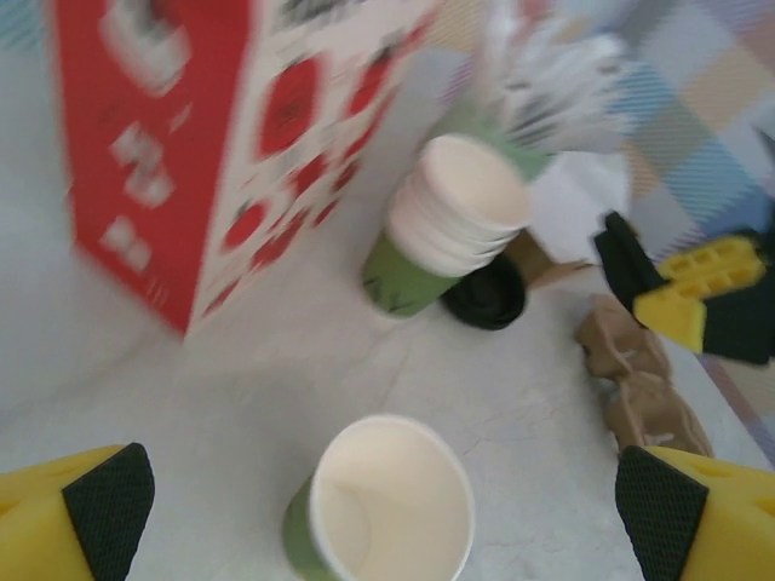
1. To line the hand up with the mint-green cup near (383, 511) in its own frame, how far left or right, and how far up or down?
right 0.1 centimetres; down 19.5 centimetres
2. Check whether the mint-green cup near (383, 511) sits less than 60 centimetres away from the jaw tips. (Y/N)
Y
